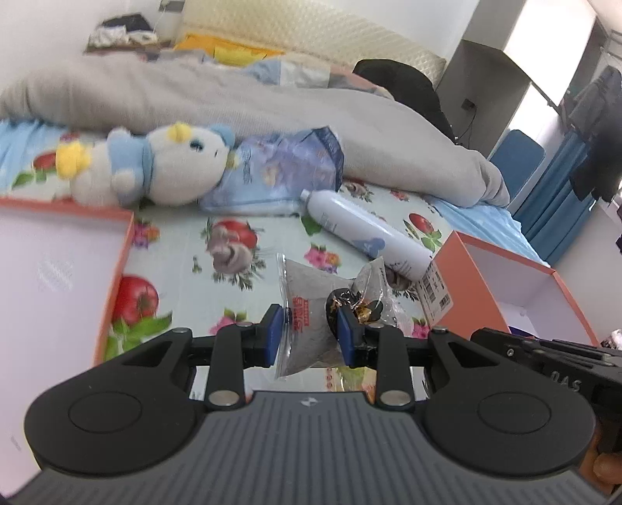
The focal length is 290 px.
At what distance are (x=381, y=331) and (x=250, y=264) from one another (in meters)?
0.287

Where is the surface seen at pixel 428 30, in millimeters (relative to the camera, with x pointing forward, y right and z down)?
(1544, 840, -1524)

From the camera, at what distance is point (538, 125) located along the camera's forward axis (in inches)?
61.77

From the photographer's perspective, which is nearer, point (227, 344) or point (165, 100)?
point (227, 344)

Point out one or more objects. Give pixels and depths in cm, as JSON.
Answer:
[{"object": "bed", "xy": [187, 249], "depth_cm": 34.8}]

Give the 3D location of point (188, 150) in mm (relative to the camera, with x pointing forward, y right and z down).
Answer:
(340, -158, -120)

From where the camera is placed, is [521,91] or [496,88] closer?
[521,91]

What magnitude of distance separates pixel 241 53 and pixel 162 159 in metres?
1.330

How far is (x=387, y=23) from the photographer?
1519mm

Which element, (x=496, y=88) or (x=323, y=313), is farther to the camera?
(x=496, y=88)

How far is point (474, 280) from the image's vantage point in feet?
1.066

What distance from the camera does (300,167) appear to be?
18.40 inches

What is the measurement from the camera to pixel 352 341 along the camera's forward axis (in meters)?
0.106

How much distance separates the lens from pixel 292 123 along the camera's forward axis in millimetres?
580

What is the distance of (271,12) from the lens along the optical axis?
1372mm

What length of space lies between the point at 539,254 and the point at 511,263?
2185 millimetres

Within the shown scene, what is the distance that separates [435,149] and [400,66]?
60.1 cm

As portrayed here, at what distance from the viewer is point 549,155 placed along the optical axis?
1.773 m
